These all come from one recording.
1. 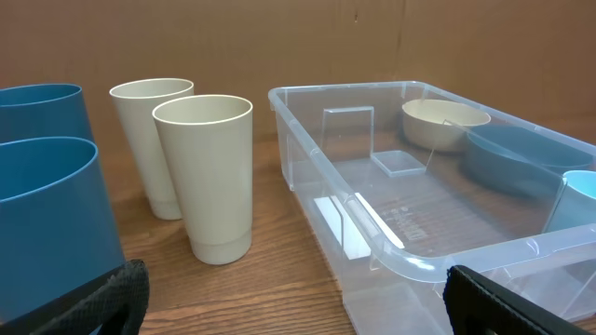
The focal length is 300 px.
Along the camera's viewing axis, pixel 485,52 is 0.662 m out.
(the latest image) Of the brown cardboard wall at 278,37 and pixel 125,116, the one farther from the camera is the brown cardboard wall at 278,37.
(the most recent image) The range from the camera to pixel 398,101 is 0.531 m.
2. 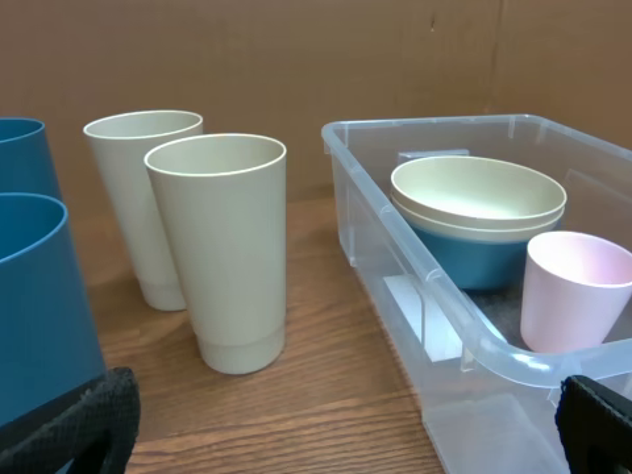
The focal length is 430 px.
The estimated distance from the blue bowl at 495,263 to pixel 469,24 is 0.367 m.
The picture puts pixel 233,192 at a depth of 0.256 m.
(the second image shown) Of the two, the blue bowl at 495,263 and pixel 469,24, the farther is pixel 469,24.
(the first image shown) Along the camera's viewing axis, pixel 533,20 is 0.653 m out.
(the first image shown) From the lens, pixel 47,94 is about 0.351 m away.
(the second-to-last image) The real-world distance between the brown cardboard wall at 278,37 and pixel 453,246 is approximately 0.440 m.
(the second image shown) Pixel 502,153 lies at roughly 0.521 m from the camera.
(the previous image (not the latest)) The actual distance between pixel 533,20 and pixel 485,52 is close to 0.119 m.
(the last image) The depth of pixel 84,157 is 0.563 m.
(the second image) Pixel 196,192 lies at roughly 0.254 m from the camera.
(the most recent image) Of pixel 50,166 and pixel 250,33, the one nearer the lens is pixel 50,166.
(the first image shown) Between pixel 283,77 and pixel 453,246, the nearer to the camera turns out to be pixel 453,246.
